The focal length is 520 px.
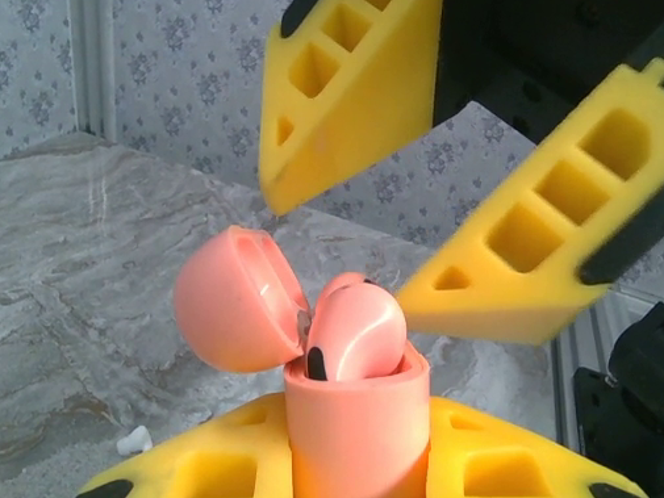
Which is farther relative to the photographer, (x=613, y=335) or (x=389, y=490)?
(x=613, y=335)

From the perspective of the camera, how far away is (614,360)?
1.169 feet

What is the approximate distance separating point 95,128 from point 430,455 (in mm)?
883

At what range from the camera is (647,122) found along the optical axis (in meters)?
0.080

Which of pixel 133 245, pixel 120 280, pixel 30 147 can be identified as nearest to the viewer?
pixel 120 280

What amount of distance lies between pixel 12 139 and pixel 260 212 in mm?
363

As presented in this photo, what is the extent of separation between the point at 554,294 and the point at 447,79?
68 mm

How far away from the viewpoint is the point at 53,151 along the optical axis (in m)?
0.704

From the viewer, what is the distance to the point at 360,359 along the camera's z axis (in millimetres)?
75

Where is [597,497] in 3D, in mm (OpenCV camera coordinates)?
(33, 31, 63)

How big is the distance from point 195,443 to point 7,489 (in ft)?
1.097

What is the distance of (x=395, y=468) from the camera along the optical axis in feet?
0.232

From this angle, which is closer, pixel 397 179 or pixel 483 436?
pixel 483 436

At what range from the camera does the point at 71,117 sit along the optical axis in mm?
802

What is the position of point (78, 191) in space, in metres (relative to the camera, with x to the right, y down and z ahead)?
(-0.312, -0.071, 0.635)

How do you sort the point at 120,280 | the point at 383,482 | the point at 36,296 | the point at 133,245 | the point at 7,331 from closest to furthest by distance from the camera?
the point at 383,482 → the point at 7,331 → the point at 36,296 → the point at 120,280 → the point at 133,245

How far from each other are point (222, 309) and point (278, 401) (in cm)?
2.1

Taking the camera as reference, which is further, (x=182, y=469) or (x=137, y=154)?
(x=137, y=154)

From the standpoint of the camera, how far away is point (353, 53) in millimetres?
104

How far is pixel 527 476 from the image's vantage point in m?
0.069

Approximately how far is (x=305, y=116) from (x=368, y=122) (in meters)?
0.017

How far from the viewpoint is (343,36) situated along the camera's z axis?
10.9 cm

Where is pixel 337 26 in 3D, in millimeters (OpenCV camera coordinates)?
(1, -47, 108)
